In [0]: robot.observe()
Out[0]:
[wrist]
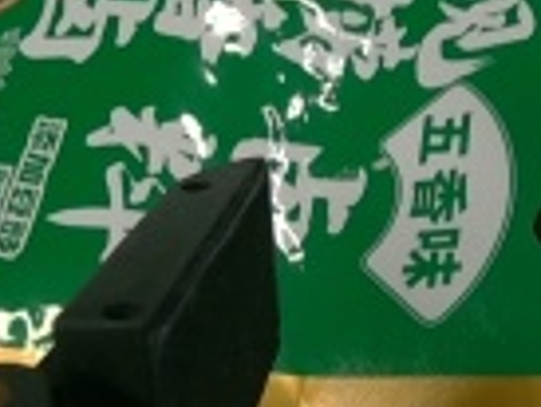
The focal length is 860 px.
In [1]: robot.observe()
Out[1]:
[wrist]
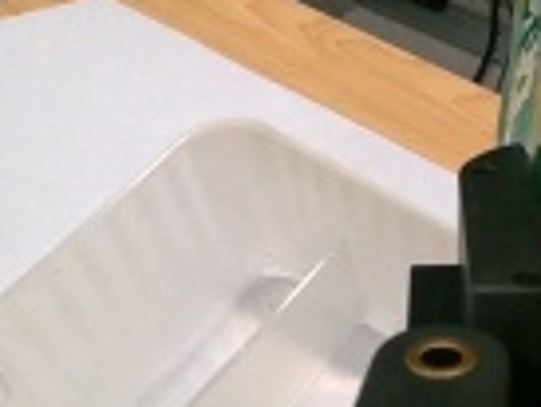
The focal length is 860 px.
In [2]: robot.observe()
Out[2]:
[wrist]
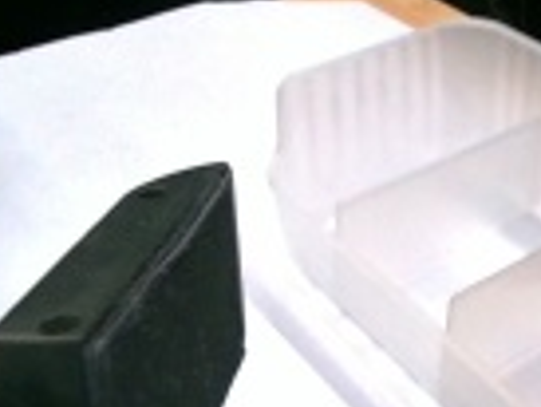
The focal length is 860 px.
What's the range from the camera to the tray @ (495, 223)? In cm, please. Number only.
43.1

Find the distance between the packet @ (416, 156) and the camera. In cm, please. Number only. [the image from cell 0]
13.7

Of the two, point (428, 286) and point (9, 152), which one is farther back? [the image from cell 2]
point (9, 152)

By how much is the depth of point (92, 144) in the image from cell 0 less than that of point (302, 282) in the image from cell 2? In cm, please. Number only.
26.9

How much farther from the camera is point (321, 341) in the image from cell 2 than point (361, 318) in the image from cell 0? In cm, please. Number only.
26.6

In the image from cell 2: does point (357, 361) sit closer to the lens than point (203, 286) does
no

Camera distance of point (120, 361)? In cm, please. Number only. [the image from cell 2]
7.3

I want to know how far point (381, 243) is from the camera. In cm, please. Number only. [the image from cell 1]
33.4

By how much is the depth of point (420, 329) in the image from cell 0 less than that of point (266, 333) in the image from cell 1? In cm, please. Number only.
20.1

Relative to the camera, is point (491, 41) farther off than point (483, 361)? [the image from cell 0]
yes

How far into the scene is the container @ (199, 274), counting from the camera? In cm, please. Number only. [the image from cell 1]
38.5

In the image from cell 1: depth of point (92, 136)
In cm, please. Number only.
49.7

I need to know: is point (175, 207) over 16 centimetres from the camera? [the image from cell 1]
yes

